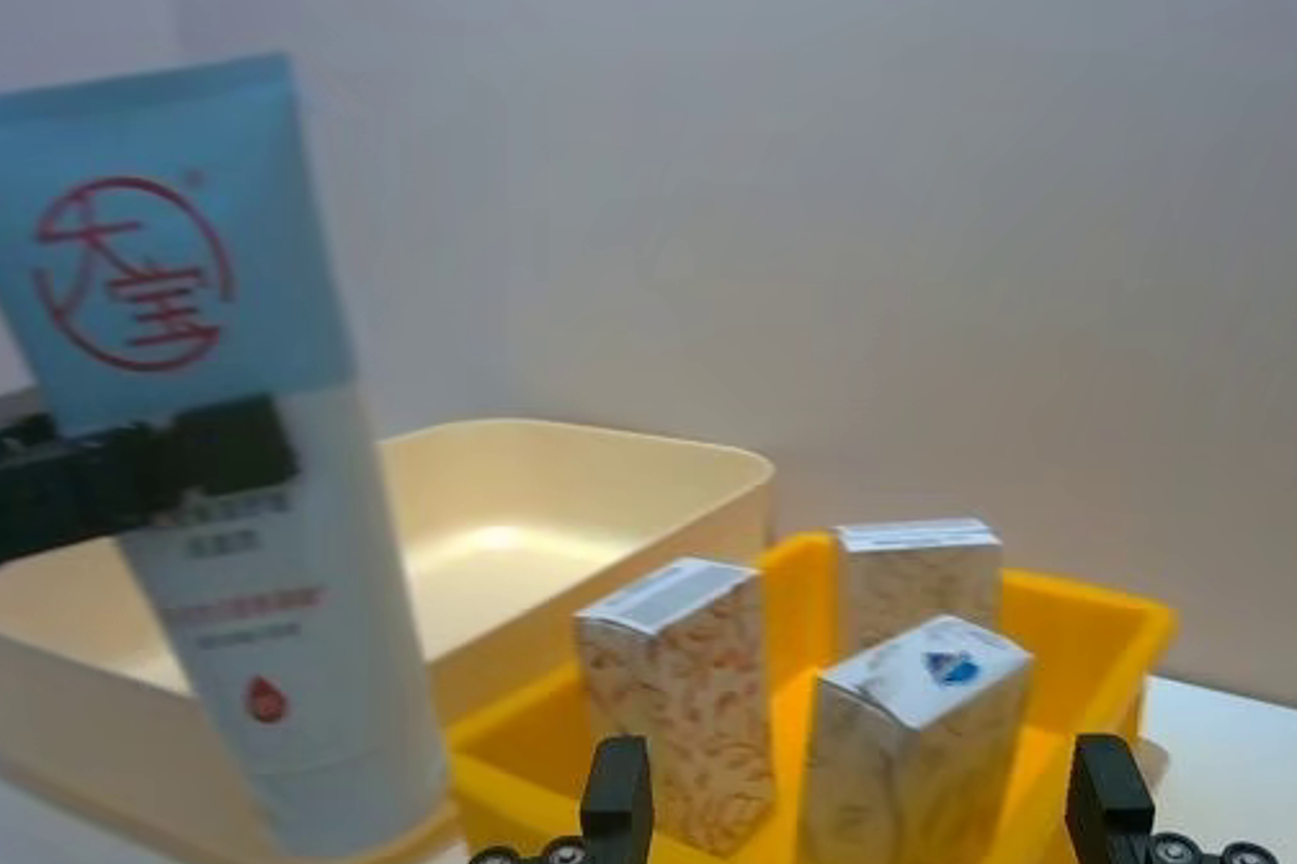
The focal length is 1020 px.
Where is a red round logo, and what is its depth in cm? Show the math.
Location: (135, 282)
Edge pixels: (134, 179), (134, 370)
Size in the image = 370 − 179 = 191 px
Physical size ≈ 3.6 cm
Distance from the camera = focal length × physical size ÷ size in the image = 1020 × 3.6 ÷ 191 = 19.2 cm
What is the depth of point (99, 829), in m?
0.383
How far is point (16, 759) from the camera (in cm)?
41.4
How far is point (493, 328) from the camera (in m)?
0.677
